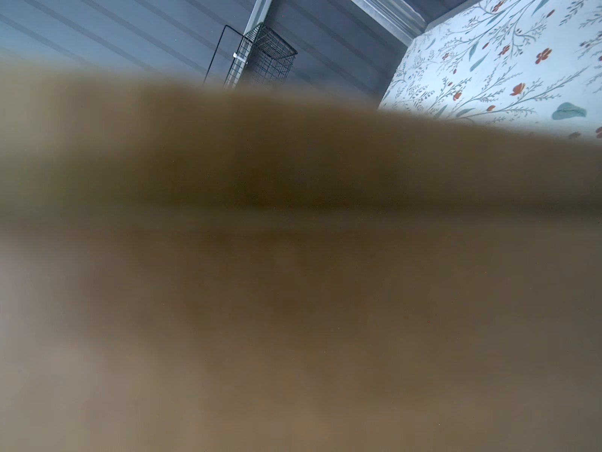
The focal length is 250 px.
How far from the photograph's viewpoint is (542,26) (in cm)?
33.5

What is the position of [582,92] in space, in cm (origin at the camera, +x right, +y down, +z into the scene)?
(28.8, -12.9, 26.7)

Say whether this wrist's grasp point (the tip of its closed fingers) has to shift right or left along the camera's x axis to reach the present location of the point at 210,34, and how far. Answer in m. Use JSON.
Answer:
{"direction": "left", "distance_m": 0.211}

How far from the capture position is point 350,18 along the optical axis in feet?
2.123

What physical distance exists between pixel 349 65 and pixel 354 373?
0.772m

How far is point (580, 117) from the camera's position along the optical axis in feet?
0.856

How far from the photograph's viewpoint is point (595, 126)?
248mm

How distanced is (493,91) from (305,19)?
0.479 m

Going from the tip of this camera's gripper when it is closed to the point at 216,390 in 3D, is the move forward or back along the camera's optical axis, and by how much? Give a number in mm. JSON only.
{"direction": "back", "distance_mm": 45}

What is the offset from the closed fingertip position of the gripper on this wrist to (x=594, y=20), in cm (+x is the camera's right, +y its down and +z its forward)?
(32.2, -25.6, 18.6)

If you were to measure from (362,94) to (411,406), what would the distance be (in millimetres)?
772

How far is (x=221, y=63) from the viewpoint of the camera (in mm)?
605

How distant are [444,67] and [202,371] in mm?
612

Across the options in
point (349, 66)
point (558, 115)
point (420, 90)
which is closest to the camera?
point (558, 115)

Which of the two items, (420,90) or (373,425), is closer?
(373,425)

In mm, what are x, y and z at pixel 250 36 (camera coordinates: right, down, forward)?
(-122, -425, 594)

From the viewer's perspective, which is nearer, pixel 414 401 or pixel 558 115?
pixel 414 401

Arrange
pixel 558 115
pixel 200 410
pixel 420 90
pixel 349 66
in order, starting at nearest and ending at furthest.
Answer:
pixel 200 410, pixel 558 115, pixel 420 90, pixel 349 66

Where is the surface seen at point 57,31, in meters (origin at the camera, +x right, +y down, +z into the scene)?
(-0.532, -0.399, 0.526)

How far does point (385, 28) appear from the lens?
673 mm

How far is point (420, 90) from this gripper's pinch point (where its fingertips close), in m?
0.598

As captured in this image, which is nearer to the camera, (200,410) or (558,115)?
(200,410)

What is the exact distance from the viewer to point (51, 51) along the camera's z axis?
1.752 ft

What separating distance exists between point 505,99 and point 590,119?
0.112 metres

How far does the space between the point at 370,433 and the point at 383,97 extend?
0.803 meters

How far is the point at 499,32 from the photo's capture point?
397 mm

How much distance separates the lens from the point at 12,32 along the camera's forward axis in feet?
1.676
